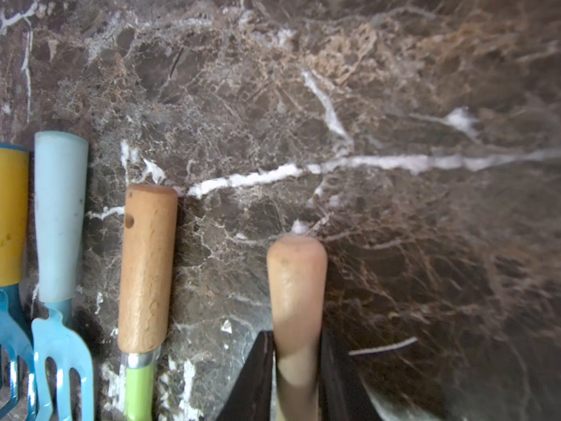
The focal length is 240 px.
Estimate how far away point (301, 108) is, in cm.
10.8
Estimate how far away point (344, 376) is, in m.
0.070
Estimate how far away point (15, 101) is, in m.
0.204
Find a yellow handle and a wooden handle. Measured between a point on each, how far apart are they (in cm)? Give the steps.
Yellow handle: at (6, 175), depth ≈ 17.8 cm
Wooden handle: at (151, 200), depth ≈ 11.2 cm
Gap in the image plane ≈ 14.8 cm
Depth gap = 17.8 - 11.2 = 6.6 cm
Total distance = sqrt(gap in the image plane^2 + depth gap^2) = sqrt(14.8^2 + 6.6^2) = 16.2 cm
